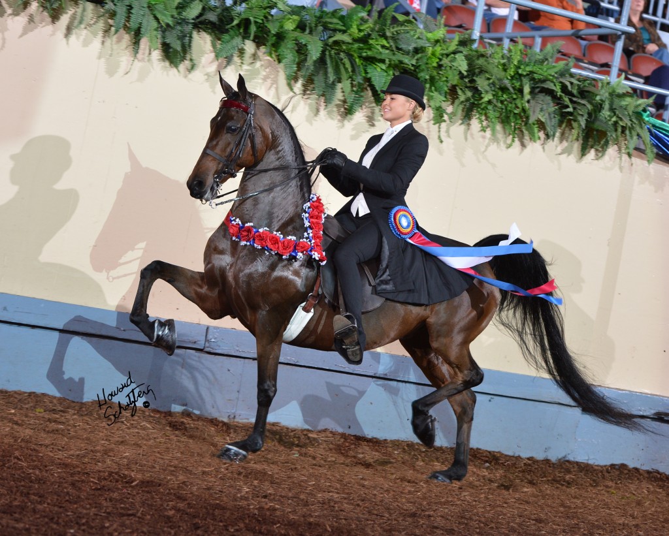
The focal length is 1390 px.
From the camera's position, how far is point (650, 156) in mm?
14156

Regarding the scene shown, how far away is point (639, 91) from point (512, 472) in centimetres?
687

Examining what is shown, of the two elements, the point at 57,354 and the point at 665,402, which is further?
the point at 665,402

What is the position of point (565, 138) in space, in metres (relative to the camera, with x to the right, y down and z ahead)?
(2.38, -1.33, 14.27)

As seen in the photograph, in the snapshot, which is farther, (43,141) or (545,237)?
(545,237)

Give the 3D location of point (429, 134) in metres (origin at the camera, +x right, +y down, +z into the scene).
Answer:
(0.92, -1.30, 13.46)

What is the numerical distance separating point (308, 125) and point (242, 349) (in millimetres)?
2196

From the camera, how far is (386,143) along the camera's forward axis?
31.0 ft

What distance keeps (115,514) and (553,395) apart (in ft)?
27.5

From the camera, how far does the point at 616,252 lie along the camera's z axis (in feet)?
47.7

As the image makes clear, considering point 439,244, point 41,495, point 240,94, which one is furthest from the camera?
point 439,244

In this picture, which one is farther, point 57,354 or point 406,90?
point 57,354

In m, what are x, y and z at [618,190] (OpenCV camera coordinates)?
(2.98, -0.82, 14.52)

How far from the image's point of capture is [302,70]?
489 inches

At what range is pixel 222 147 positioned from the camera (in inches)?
334

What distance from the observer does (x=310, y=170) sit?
362 inches

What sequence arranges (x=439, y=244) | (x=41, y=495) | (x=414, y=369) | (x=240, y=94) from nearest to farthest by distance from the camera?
(x=41, y=495) → (x=240, y=94) → (x=439, y=244) → (x=414, y=369)

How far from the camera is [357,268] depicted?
9148mm

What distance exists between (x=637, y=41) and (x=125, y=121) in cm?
997

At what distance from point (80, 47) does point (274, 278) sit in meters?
3.84

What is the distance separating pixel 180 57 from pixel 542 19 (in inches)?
298

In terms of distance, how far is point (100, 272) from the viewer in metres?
11.9

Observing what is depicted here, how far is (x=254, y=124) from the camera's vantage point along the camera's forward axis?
343 inches
